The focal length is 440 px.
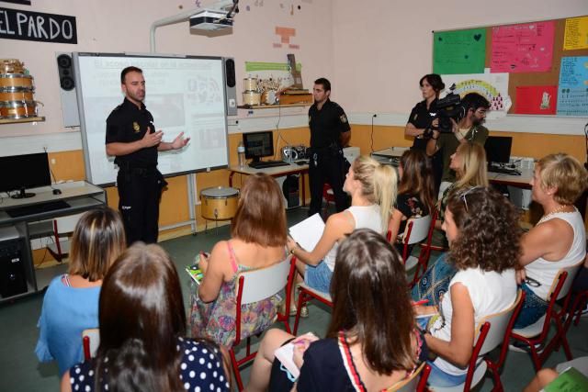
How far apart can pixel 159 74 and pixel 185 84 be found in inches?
11.9

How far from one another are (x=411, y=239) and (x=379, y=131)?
331 cm

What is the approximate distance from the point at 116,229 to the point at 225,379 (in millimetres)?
820

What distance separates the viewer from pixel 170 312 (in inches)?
43.2

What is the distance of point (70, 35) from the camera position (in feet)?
12.8

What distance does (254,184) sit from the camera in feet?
6.75

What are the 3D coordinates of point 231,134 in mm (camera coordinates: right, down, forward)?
(-749, -733, 5207)

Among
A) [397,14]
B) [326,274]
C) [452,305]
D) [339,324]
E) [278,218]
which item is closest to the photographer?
[339,324]

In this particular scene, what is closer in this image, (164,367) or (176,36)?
(164,367)

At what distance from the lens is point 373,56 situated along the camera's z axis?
228 inches

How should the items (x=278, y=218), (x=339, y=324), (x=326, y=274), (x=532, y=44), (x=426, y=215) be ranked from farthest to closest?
(x=532, y=44) > (x=426, y=215) > (x=326, y=274) > (x=278, y=218) > (x=339, y=324)

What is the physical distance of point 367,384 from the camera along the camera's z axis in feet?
3.91

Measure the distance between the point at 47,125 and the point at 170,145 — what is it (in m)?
1.08

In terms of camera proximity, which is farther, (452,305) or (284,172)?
(284,172)

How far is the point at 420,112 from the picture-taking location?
467 cm

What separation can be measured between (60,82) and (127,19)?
3.11 feet

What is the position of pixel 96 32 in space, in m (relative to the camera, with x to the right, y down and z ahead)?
(-1.83, -1.51, 4.05)

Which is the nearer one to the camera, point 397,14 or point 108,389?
point 108,389

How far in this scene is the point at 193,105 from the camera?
15.4 ft

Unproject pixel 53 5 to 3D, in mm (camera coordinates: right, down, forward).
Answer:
(-2067, -1644, 3764)

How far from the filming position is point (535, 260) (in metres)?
2.12

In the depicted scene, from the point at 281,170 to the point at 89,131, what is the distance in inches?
78.4

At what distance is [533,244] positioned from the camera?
2.05 meters
